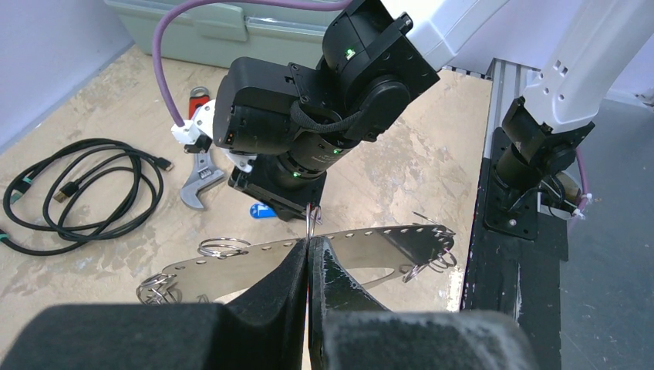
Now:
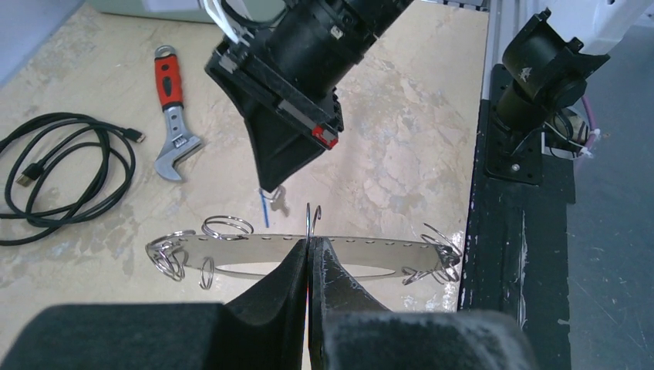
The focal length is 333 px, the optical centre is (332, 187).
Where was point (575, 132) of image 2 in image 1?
[570, 193]
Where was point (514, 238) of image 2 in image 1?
[510, 289]
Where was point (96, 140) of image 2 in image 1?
[130, 166]
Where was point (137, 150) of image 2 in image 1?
[165, 178]
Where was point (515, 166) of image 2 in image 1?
[512, 221]
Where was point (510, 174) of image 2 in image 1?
[508, 228]
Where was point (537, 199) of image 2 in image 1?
[532, 253]
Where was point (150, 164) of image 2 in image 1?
[176, 191]
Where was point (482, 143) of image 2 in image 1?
[482, 198]
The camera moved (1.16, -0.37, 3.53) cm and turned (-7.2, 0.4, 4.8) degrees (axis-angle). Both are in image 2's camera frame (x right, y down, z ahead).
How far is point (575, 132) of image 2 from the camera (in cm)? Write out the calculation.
Match in image 1: (570, 193)
Lens distortion: small
With the camera's turn undone = (570, 193) rotated by (7.2, -0.4, -4.8) degrees = (567, 131)
Parallax in x = 567 - 575 = -8 px, too small to triangulate
Estimated depth: about 44.5 cm
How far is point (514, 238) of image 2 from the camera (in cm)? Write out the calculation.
Match in image 1: (510, 289)
Lens distortion: small
With the camera's turn undone = (510, 289) rotated by (7.2, -0.4, -4.8) degrees = (508, 230)
Parallax in y = 230 - 238 = -8 px, too small to triangulate
Estimated depth: about 39.0 cm
